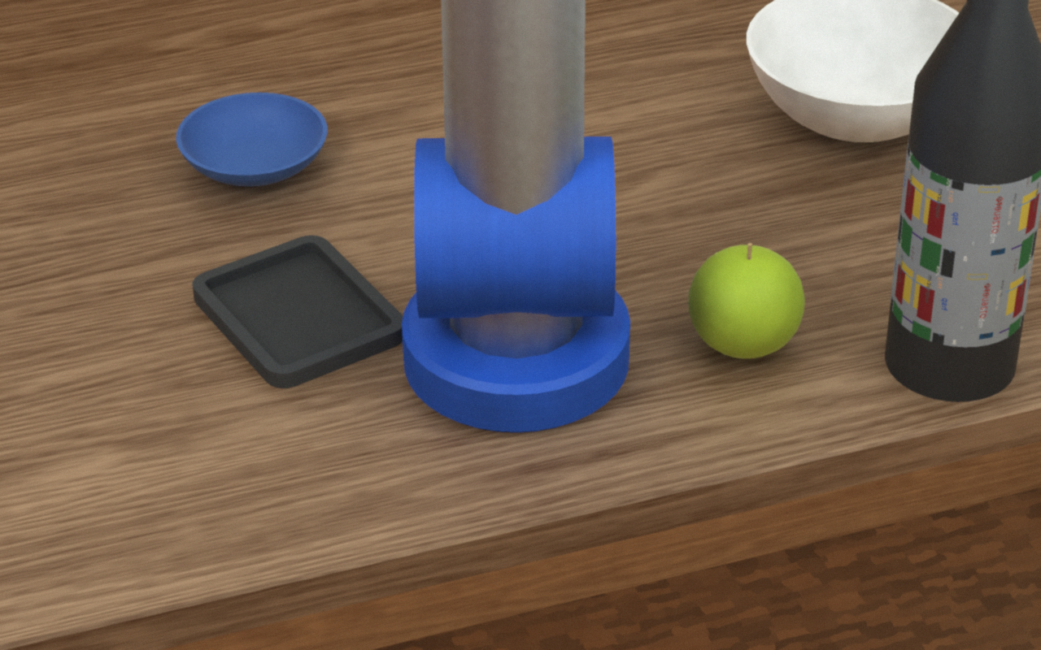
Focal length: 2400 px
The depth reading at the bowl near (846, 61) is 164 centimeters.
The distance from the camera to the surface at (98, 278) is 147 centimeters.
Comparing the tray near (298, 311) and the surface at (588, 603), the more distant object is the surface at (588, 603).
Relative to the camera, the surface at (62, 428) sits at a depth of 136 centimeters.
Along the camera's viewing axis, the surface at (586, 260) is 129 centimeters out.
